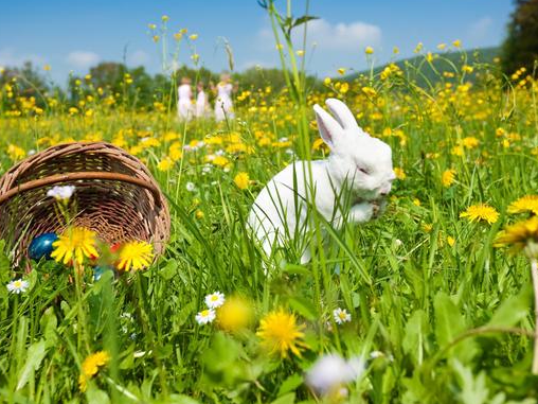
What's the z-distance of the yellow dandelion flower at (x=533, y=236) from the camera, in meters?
0.562 m

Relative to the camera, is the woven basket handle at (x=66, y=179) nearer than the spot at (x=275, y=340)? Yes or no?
no

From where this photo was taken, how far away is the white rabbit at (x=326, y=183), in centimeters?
90.8 cm

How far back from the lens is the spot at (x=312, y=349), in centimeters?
64.3 cm

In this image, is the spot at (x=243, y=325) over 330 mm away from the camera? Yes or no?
yes

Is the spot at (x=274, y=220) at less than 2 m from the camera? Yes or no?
yes

